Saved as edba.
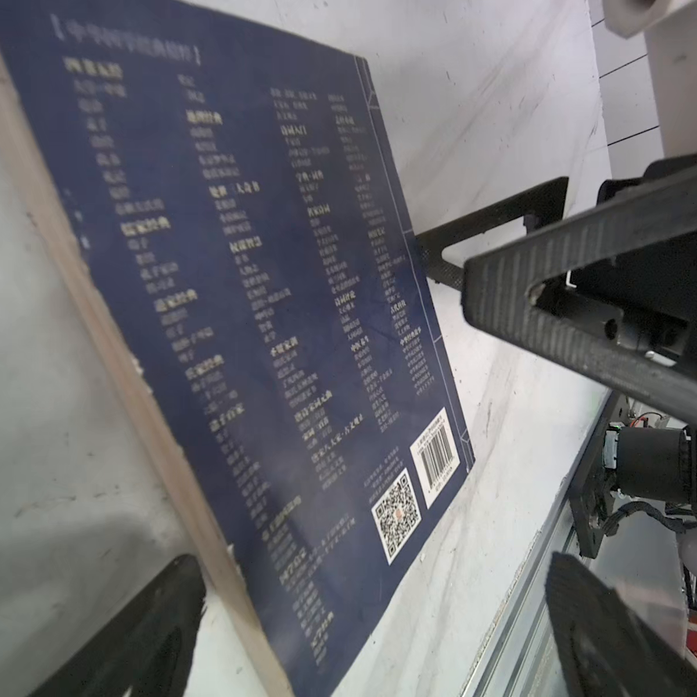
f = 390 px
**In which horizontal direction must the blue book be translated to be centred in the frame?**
Right

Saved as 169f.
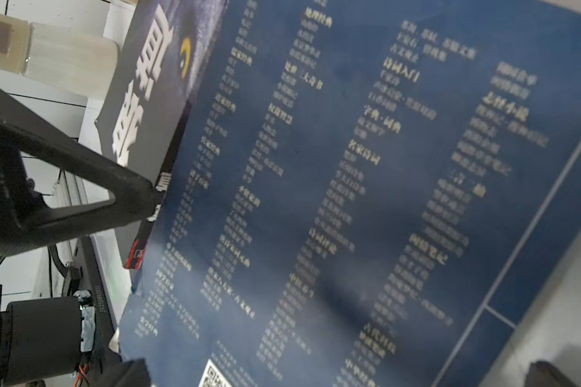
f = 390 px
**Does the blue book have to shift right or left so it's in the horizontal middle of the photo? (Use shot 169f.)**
Left

